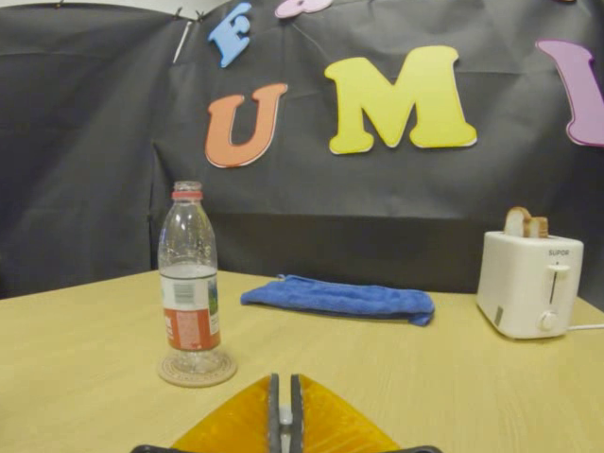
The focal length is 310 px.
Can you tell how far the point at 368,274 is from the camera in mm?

about 678 mm

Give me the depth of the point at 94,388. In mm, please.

about 212 mm

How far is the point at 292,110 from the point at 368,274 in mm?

about 548 mm

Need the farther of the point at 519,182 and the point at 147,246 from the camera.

the point at 147,246

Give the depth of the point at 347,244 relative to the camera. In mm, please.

about 701 mm

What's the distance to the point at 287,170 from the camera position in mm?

about 796 mm

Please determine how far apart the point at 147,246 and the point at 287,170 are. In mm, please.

about 678 mm

